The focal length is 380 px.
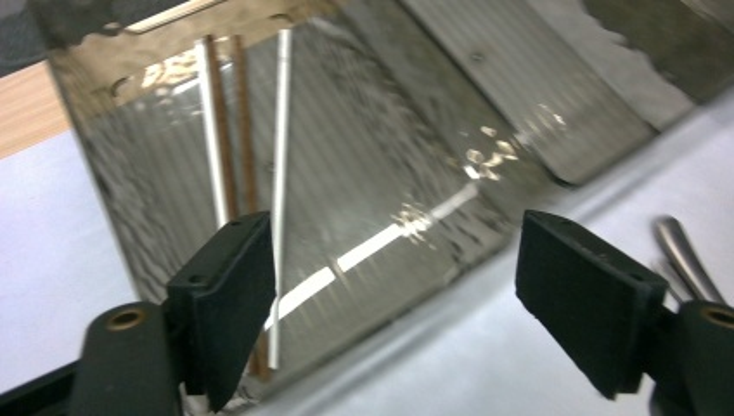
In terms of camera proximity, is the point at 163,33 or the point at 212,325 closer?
the point at 212,325

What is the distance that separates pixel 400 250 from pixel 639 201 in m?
0.17

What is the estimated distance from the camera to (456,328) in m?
0.23

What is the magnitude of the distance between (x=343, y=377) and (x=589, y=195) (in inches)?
8.02

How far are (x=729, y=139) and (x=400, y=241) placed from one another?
0.862 ft

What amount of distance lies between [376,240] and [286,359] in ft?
0.29

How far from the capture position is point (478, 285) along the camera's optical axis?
0.23 m

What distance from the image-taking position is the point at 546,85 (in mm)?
289

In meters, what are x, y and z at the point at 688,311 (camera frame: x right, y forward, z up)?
(0.055, 0.063, -0.018)

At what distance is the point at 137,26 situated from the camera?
0.902ft

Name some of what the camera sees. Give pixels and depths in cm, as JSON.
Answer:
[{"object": "bin", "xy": [433, 156], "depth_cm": 26.3}, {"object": "chopsticks", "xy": [279, 191], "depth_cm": 24.7}]

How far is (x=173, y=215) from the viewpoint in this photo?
0.24 metres

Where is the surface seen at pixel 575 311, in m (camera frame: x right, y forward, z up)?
(0.044, 0.079, -0.022)

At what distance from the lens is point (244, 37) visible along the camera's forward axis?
299 millimetres

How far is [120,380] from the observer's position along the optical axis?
5.1cm

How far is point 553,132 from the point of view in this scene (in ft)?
0.90

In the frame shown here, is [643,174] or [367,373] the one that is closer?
[367,373]
